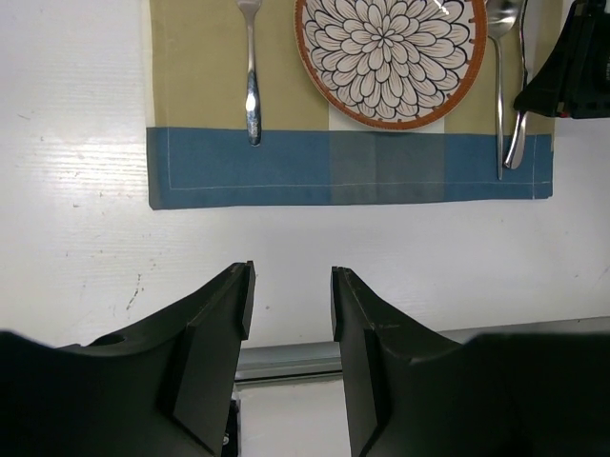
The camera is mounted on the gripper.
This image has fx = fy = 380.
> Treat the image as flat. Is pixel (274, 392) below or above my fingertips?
below
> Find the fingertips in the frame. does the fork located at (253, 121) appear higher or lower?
higher
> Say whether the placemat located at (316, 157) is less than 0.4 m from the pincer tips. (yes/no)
yes
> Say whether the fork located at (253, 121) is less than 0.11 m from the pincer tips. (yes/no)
no
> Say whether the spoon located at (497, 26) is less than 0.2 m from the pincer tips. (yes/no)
no
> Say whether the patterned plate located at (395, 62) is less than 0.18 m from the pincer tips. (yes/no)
no
